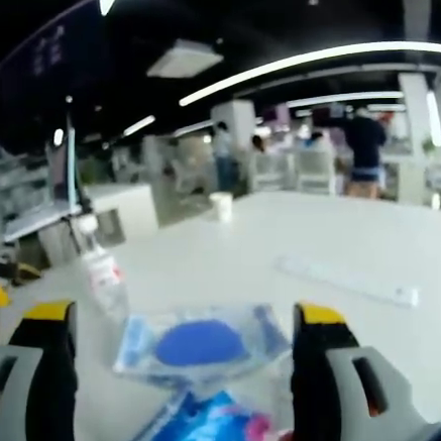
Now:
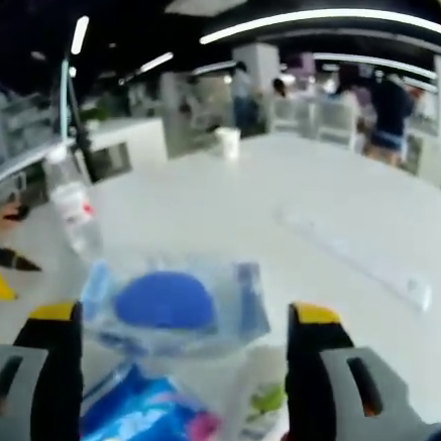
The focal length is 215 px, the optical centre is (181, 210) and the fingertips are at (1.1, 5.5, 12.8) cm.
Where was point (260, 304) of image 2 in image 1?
[278, 331]
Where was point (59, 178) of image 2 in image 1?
[88, 242]
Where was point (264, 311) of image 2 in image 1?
[283, 335]
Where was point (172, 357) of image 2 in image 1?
[218, 382]
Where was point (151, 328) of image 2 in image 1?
[193, 365]
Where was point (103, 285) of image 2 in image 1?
[141, 337]
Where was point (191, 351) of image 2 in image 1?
[232, 375]
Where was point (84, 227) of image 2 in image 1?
[114, 289]
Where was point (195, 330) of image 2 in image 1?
[230, 361]
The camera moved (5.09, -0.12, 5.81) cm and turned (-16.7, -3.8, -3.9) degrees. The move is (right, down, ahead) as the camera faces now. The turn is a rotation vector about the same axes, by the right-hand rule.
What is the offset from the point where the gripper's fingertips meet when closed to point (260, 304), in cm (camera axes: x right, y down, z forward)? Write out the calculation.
Same point in image 1: (278, 331)
Lens distortion: too large to triangulate
Depth by eye ≈ 18.3 cm
Right of the camera ≈ 7.6 cm
Down from the camera ≈ 9.0 cm
From the fingertips = (right, down, depth) - fingertips = (7.6, 9.0, 18.3) - (1.1, 5.5, 12.8) = (6.5, 3.5, 5.5) cm
Would the fingertips close on that exact spot? no
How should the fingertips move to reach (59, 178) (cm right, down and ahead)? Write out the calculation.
Same point in image 1: (88, 242)
Lens distortion: too large to triangulate
Depth by eye ≈ 25.6 cm
Right of the camera ≈ -16.8 cm
Down from the camera ≈ -4.5 cm
From the fingertips = (right, down, depth) - fingertips = (-16.8, -4.5, 25.6) - (1.1, 5.5, 12.8) = (-17.9, -10.0, 12.8) cm
Would the fingertips close on that exact spot? no
